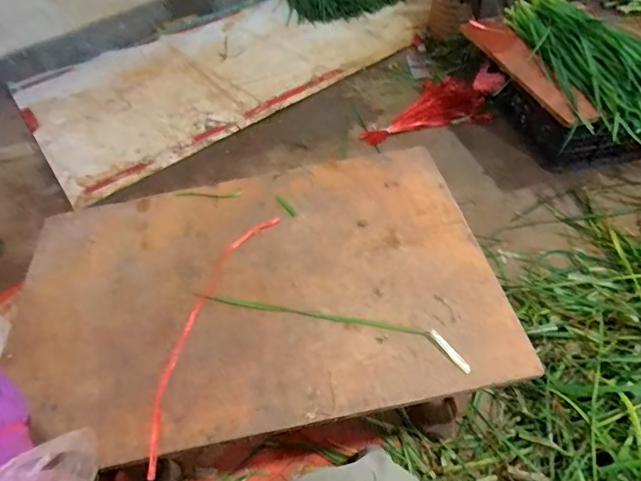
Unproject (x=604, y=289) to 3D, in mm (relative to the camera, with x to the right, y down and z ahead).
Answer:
(569, 99, 869)

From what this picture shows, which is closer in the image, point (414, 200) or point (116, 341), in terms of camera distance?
point (116, 341)

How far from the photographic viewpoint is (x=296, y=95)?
1.544 m

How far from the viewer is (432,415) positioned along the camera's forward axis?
674 mm

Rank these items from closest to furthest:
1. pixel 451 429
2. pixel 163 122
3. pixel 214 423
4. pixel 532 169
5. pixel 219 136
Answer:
1. pixel 214 423
2. pixel 451 429
3. pixel 532 169
4. pixel 219 136
5. pixel 163 122

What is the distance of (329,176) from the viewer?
0.695m

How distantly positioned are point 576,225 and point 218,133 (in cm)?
108.5

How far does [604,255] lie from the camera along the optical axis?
95.2cm

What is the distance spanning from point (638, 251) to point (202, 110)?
141.8cm

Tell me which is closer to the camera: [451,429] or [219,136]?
[451,429]

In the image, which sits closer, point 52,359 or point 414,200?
point 52,359

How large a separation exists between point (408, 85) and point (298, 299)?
1.187 meters

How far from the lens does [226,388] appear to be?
0.483 meters

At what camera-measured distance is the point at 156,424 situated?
0.470m

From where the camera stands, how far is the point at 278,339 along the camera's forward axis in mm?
517

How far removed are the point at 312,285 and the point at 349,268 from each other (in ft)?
0.183

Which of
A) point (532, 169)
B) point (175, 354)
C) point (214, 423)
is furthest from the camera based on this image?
point (532, 169)

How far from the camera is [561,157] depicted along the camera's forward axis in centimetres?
114.2

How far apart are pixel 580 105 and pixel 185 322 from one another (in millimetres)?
854

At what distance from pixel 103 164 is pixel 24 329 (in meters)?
0.988

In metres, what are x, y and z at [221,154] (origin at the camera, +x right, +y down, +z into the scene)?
(-0.322, -0.280, 1.410)

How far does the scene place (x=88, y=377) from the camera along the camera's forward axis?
1.691ft

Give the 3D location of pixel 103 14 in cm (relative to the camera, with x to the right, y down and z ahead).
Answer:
(-111.7, -116.7, 222.0)
